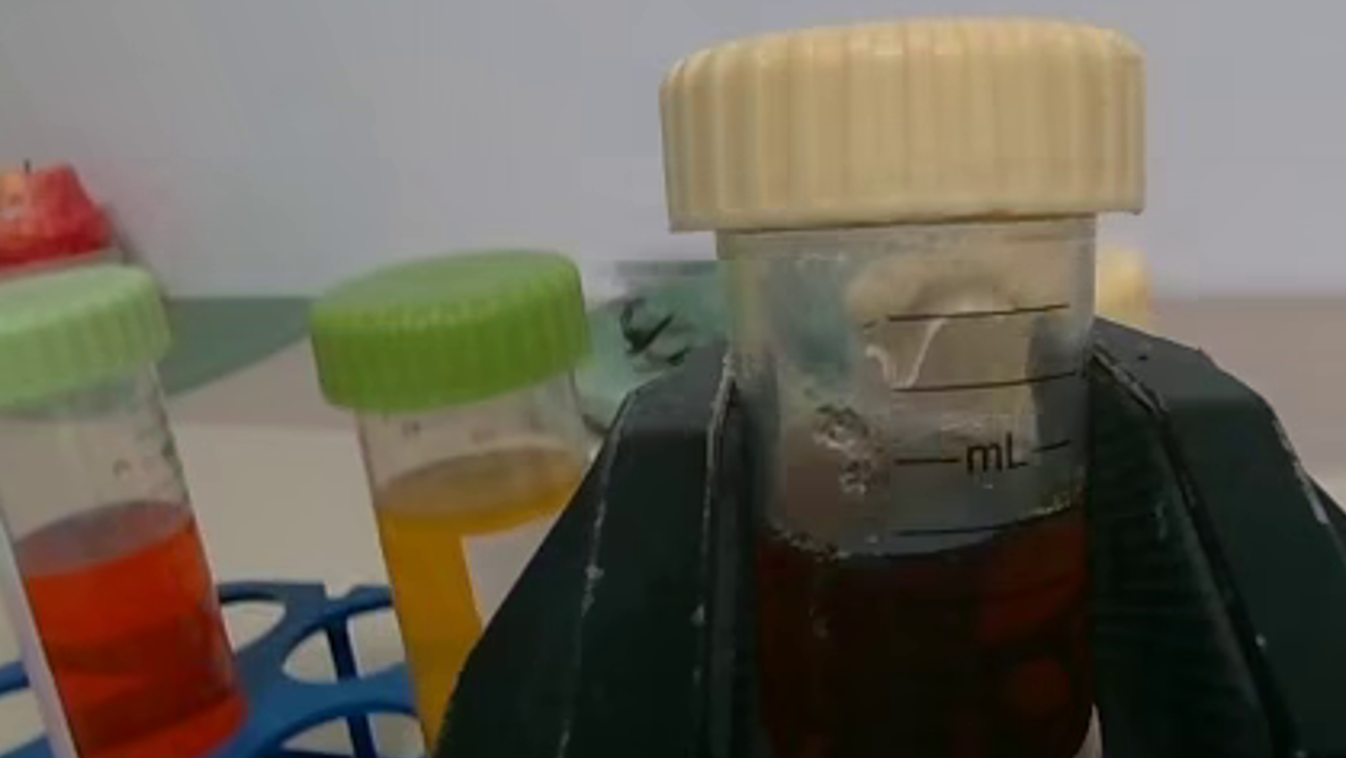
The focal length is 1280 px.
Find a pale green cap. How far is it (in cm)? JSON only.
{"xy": [419, 335], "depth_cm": 15.6}
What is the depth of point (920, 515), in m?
0.082
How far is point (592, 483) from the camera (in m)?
0.080
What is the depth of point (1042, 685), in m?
0.085
